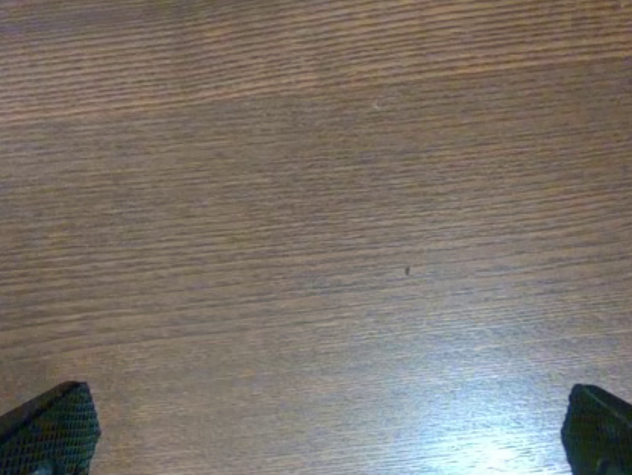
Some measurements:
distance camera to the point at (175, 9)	8 in
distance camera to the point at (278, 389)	9 in
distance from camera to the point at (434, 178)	9 in
